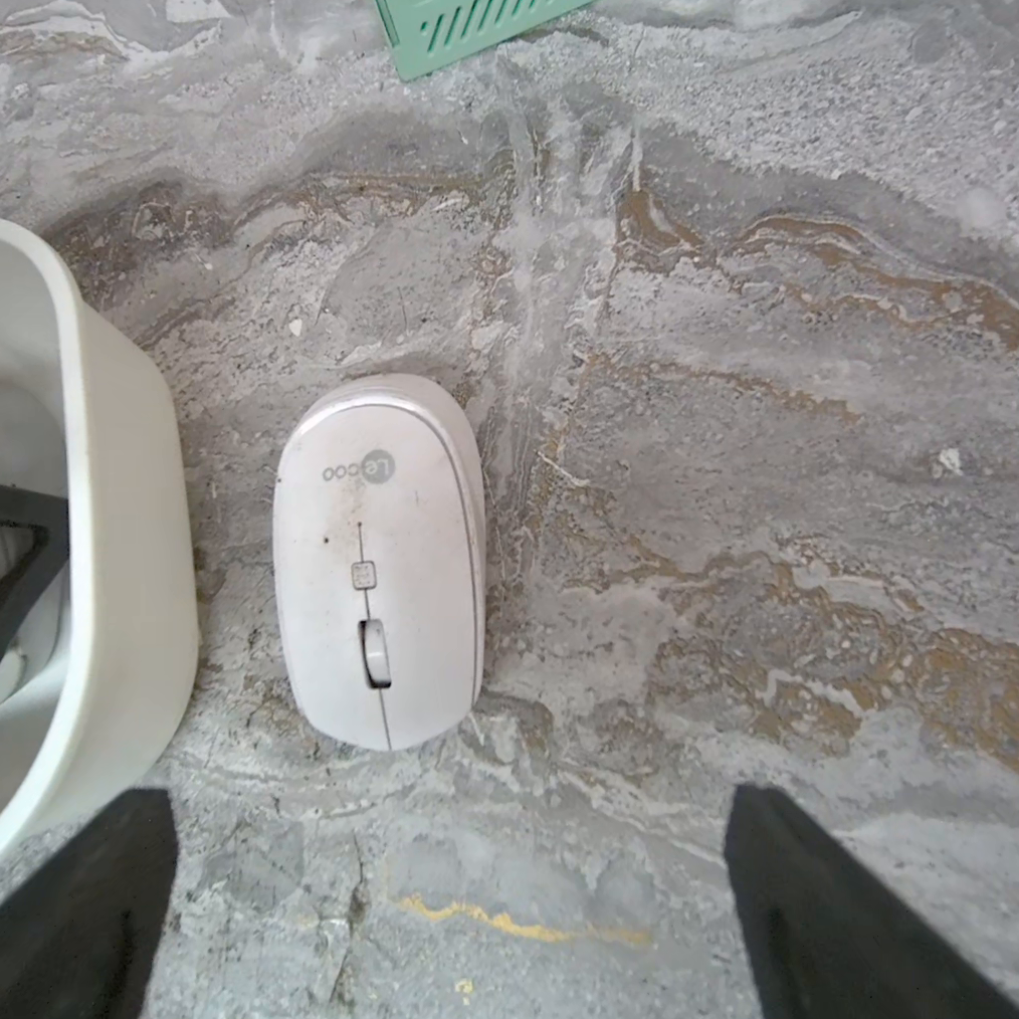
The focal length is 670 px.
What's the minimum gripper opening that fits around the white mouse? Edge to edge, the white mouse spans 5.8 centimetres.
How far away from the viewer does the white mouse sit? From where the picture was taken, the white mouse is about 18.3 centimetres away.
